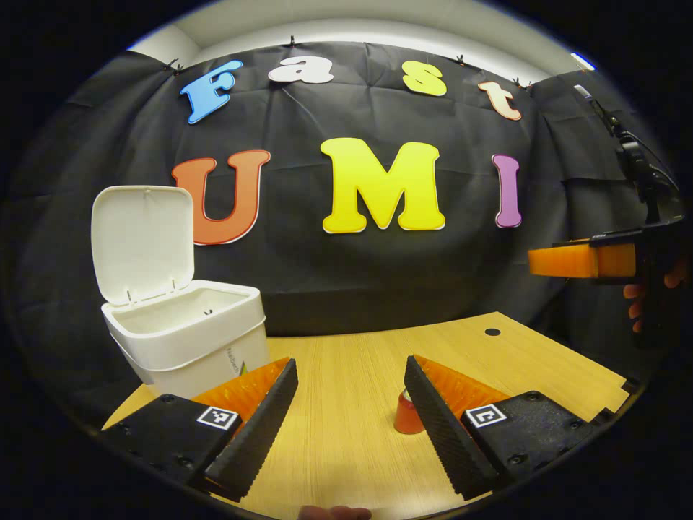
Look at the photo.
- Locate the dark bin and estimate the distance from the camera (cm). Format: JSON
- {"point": null, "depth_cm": null}
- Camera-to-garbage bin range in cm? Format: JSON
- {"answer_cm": 16}
